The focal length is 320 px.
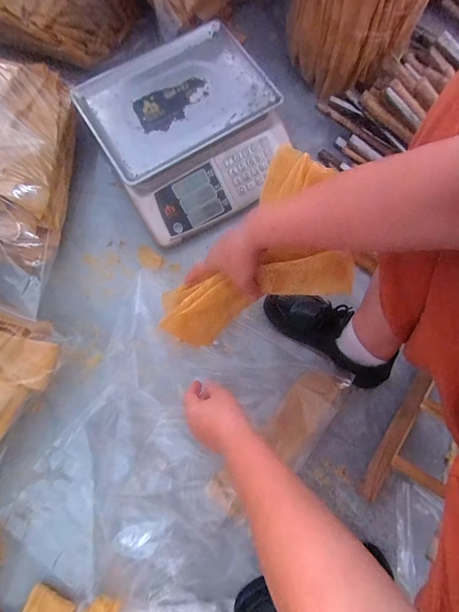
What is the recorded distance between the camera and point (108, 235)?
67.4 centimetres

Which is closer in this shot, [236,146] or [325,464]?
[325,464]

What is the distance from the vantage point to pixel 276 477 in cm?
29.7

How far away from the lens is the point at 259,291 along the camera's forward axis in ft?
1.522

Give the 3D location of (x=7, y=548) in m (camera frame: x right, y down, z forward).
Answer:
(-0.369, 0.404, 0.540)

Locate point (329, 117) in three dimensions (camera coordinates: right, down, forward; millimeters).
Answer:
(216, -408, 701)

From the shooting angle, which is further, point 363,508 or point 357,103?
point 357,103

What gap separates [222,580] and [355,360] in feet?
1.388

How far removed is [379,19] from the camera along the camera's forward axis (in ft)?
1.960

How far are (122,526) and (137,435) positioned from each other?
12.7 centimetres

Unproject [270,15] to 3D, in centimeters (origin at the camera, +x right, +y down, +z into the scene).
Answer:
(10.6, -74.7, 83.3)

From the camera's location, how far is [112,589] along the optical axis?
0.510 metres

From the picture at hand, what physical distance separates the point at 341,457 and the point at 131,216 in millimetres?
613

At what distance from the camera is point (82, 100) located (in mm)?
621

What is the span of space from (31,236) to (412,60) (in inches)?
31.43

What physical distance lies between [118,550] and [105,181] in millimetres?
665

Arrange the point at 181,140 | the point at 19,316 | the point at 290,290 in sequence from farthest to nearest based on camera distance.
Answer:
the point at 181,140 → the point at 19,316 → the point at 290,290

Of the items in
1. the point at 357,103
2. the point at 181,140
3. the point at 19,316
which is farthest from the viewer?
the point at 357,103

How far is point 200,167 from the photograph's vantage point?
2.062 feet

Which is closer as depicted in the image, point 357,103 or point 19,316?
point 19,316

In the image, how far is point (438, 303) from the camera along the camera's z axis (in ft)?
1.213

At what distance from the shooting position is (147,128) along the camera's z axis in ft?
2.008

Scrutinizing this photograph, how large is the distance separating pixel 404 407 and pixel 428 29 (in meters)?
0.897
